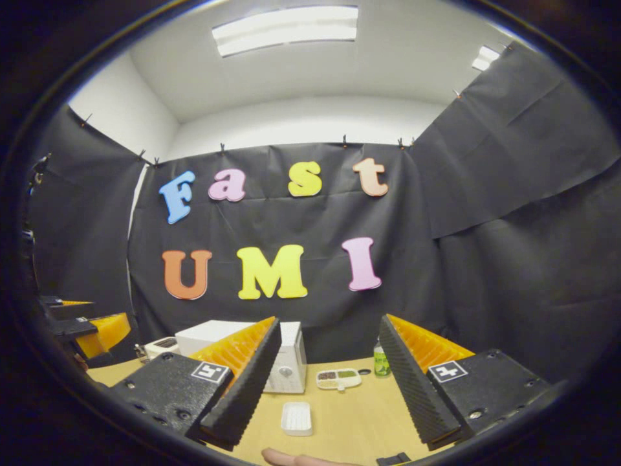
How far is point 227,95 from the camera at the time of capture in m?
1.800

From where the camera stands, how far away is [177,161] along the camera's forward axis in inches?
44.67

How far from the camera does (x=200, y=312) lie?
0.935 m

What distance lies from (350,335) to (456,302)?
563 millimetres

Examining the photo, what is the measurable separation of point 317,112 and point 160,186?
1696 millimetres

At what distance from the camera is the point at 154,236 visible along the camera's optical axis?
954 mm

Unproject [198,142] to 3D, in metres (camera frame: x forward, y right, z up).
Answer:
(1.790, -1.221, 1.110)

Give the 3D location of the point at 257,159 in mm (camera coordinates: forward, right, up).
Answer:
(1215, -345, 529)

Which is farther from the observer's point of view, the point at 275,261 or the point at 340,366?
the point at 275,261

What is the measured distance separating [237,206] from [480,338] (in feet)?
4.803

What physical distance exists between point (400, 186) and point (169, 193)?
4.659ft

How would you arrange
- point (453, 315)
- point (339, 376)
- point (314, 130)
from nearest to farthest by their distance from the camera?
1. point (339, 376)
2. point (453, 315)
3. point (314, 130)

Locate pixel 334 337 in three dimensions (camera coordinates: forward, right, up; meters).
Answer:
(0.889, 0.111, -0.580)

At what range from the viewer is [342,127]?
172.8 cm

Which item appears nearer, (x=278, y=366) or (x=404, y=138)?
(x=278, y=366)

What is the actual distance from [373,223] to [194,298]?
3.544ft

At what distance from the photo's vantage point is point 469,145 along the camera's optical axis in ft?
2.244

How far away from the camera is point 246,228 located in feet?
3.594

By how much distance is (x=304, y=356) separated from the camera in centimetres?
68.7

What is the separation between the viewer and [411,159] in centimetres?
118.0

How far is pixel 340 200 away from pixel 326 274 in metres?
0.454

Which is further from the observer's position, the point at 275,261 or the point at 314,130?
the point at 314,130

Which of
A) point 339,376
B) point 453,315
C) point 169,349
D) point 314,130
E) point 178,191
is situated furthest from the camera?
point 314,130
